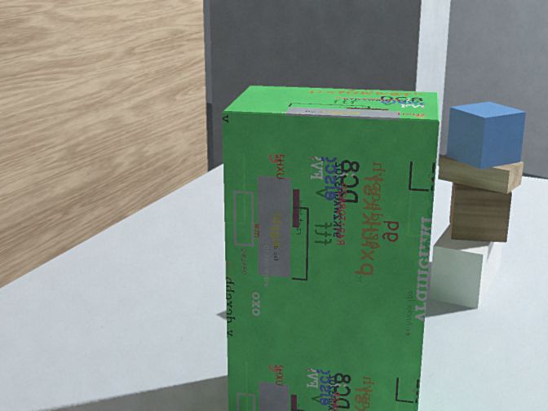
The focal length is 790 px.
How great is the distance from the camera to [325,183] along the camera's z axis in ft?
1.240

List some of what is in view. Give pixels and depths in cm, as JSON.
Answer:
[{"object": "cube", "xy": [485, 134], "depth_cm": 54.9}, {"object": "block", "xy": [481, 177], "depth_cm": 56.8}]

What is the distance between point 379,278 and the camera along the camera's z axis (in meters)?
0.389

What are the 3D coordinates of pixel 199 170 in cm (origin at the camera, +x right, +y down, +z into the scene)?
(-9.6, -4.5, 102.5)

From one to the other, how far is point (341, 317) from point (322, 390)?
44 mm

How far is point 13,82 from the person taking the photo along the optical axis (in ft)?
2.280

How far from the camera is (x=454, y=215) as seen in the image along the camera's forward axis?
22.67 inches

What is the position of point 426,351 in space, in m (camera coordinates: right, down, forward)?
(0.098, 0.094, 0.516)

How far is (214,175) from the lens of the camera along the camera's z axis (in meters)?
0.864

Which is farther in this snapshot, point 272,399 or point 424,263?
point 272,399

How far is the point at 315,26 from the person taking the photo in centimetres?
160.1

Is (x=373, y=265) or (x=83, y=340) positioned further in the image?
(x=83, y=340)

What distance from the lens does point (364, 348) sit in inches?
15.90

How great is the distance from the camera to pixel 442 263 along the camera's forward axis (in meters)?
0.573

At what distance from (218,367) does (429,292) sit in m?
0.185

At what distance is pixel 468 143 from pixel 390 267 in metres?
0.208

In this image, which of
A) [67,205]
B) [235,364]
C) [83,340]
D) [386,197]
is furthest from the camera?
[67,205]
